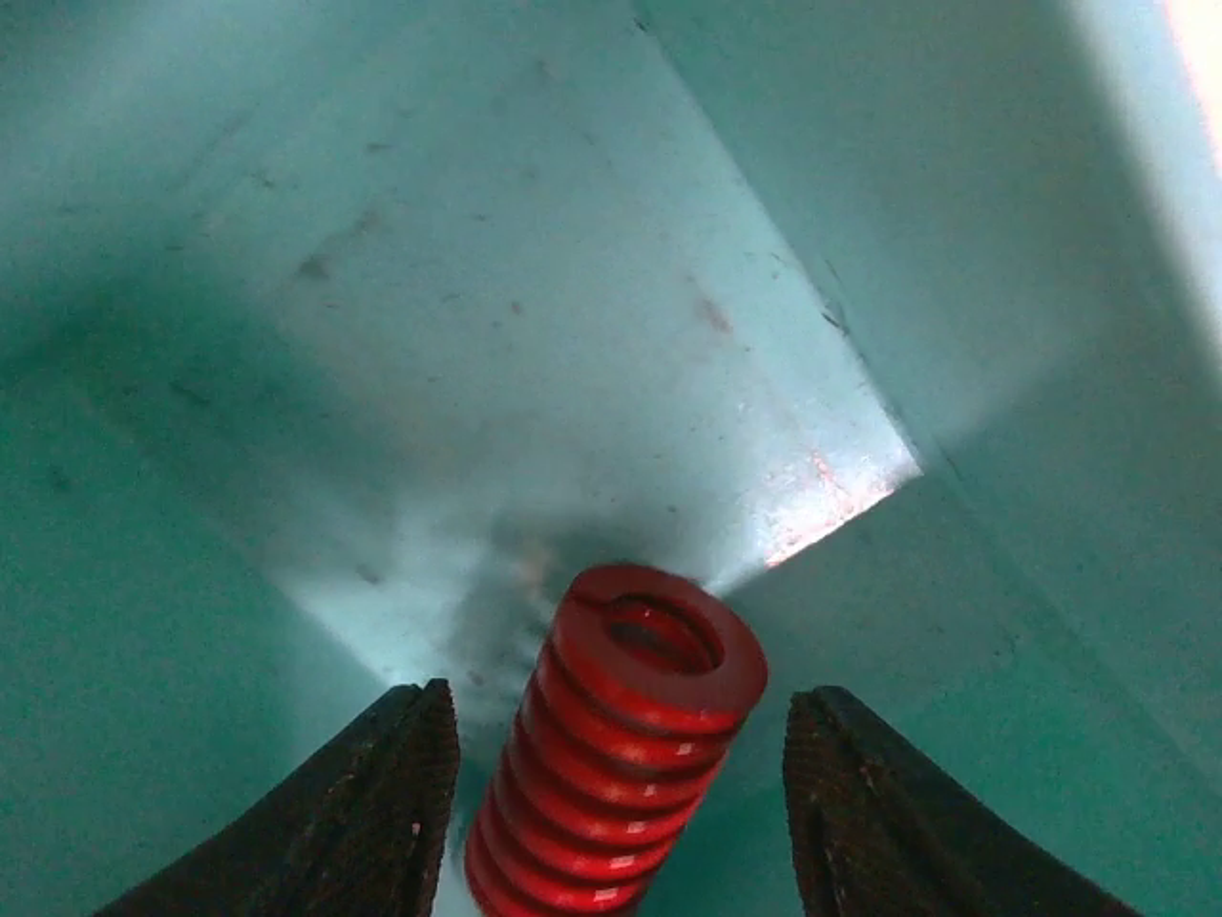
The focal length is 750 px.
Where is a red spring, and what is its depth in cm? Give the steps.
Location: (676, 640)
Edges: (516, 720), (704, 795)
Size in pixels = sqrt((704 - 516)^2 + (795 - 720)^2) = 202 px
Actual size: about 2.9 cm
Depth = focal length * actual size / size in pixels = 750 * 2.9 / 202 = 10.8 cm
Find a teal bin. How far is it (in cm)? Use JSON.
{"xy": [417, 310], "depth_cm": 10.0}
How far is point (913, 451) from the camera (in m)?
0.11
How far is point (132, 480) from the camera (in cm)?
10.1
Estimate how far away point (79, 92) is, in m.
0.06
